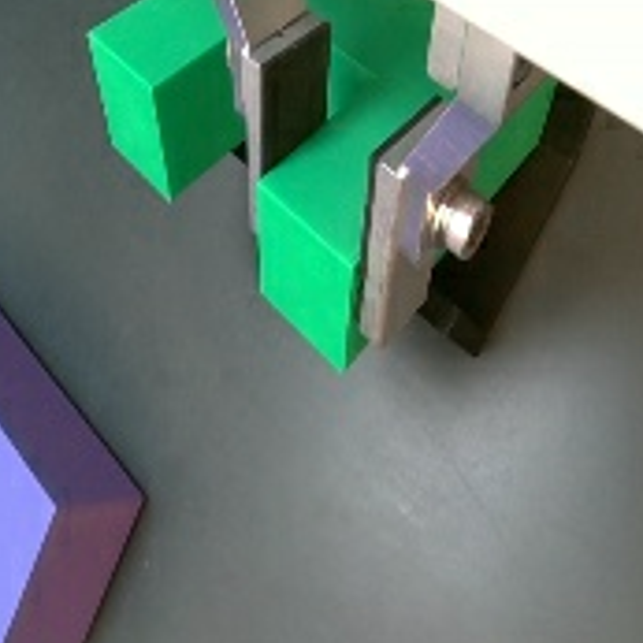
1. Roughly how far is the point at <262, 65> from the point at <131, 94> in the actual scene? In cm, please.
6 cm
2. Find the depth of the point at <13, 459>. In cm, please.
22 cm
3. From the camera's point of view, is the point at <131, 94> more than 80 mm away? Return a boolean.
true
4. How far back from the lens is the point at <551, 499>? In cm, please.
19 cm
